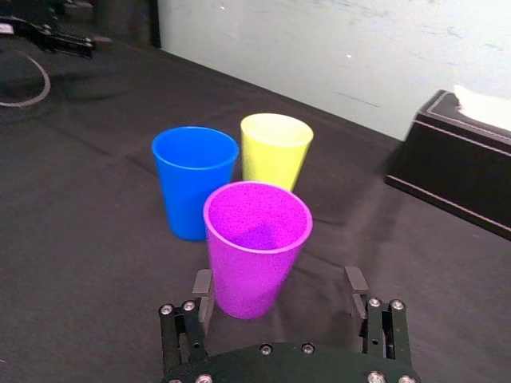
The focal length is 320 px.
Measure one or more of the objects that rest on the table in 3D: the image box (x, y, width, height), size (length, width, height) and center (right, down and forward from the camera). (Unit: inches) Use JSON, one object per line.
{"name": "purple cup", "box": [204, 181, 109, 138], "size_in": [2.5, 2.5, 3.2], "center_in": [-0.1, 1.7, 8.4]}

